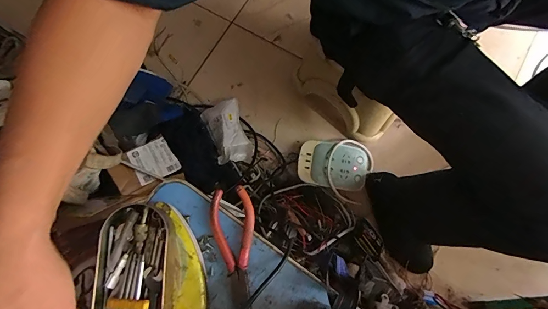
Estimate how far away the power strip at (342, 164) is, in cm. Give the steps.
Endpoints: (297, 165), (372, 165)
True span ≈ 19.9 cm
Span in pixels = 372 − 297 = 75 px
Focal length ≈ 320 px
Depth = focal length × true span / span in pixels = 320 × 19.9 / 75 = 84.9 cm
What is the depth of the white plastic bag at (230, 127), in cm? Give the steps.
Endpoints: (221, 100), (241, 161)
True span ≈ 16.9 cm
Span in pixels = √((241 − 221)² + (161 − 100)²) = 64 px
Depth = focal length × true span / span in pixels = 320 × 16.9 / 64 = 84.5 cm
